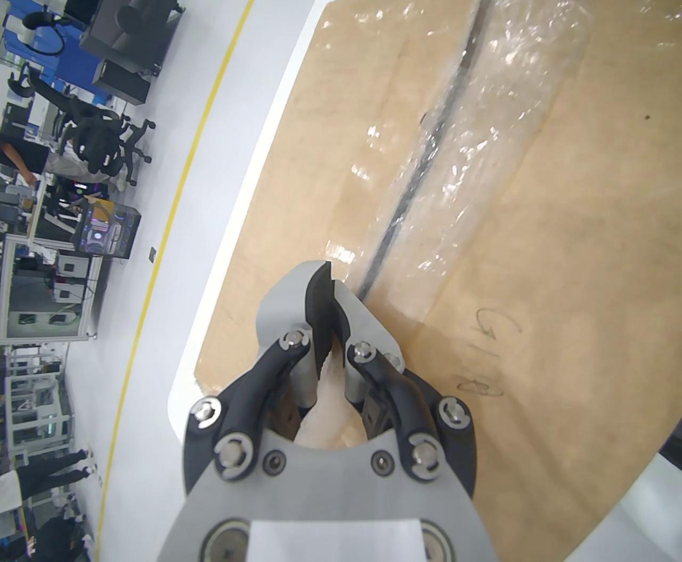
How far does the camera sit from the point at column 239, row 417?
Approximately 6.7 centimeters
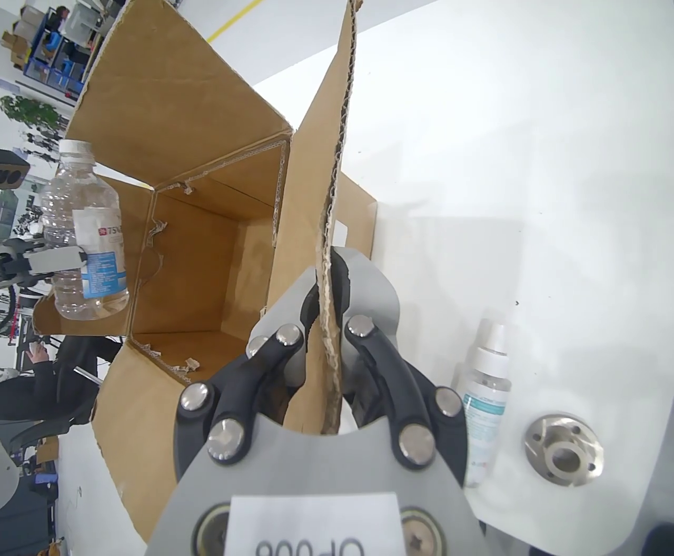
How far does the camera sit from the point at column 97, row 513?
Approximately 232.7 centimeters
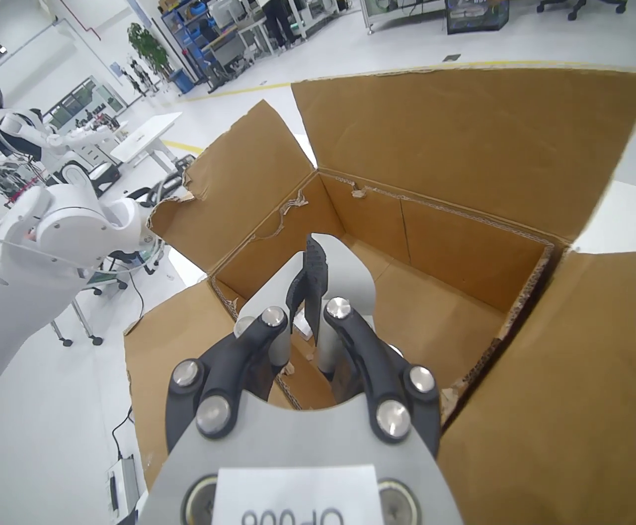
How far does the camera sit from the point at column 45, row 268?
Approximately 27.2 centimeters
